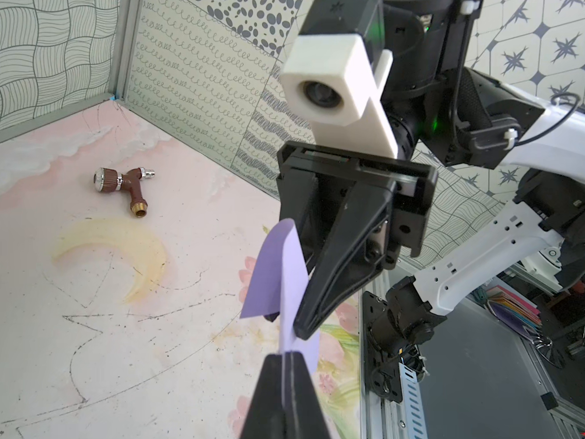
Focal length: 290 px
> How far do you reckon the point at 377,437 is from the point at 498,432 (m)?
0.301 m
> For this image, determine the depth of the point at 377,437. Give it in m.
0.475 m
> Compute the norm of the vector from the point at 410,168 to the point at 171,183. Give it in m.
0.537 m
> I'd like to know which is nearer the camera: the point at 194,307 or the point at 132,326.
the point at 132,326
